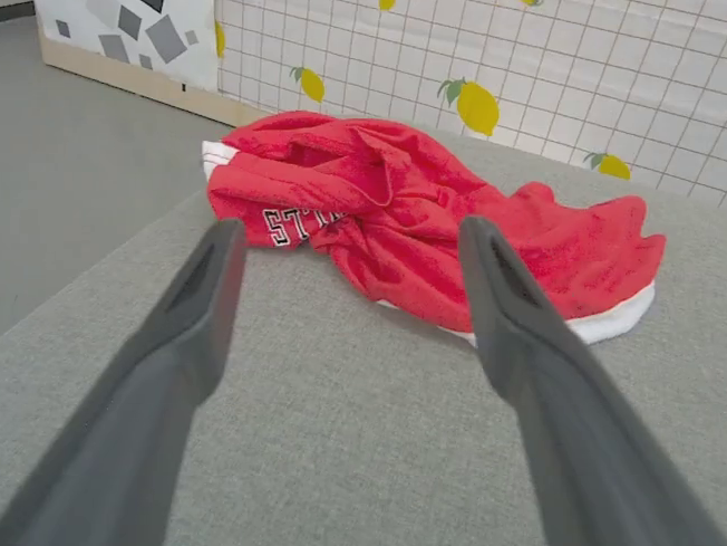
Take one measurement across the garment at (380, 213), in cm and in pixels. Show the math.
Physical size ≈ 28.4 cm
Edge pixels: (203, 159), (651, 298)
Apparent size = √((651 - 203)² + (298 - 159)²) = 469 px
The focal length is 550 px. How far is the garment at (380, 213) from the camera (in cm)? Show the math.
Depth = focal length × physical size / apparent size = 550 × 28.4 / 469 = 33.3 cm
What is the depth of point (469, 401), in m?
0.26
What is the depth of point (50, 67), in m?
1.54
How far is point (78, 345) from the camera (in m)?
0.28
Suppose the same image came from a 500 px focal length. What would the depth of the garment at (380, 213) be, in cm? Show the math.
Depth = focal length × physical size / apparent size = 500 × 28.4 / 469 = 30.3 cm
